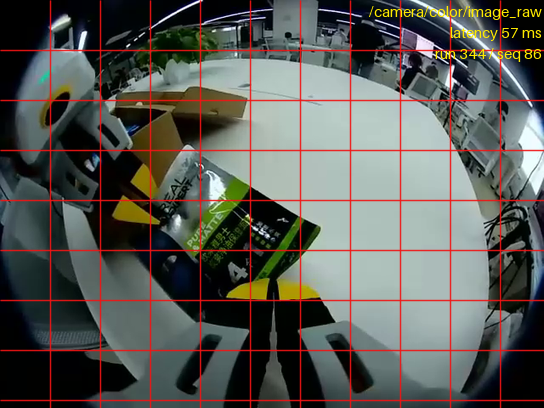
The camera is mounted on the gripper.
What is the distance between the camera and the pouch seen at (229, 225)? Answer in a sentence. The pouch seen at (229, 225) sits about 5.7 inches away.
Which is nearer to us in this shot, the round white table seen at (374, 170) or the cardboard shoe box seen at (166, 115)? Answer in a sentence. The cardboard shoe box sits closer.
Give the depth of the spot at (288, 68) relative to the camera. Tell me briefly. 25.6 inches from the camera.
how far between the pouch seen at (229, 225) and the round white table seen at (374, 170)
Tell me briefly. Looks like 8.6 inches.
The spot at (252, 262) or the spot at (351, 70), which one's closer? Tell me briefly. The spot at (252, 262).
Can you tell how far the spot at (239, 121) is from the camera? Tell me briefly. 12.4 inches.
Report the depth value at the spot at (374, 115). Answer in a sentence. I'd estimate 14.3 inches.
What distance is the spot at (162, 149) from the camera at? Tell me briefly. 7.4 inches.
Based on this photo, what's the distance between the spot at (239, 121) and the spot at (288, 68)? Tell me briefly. About 22.8 inches, straight-line.
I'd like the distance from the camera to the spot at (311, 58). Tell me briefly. Estimated at 86.8 inches.
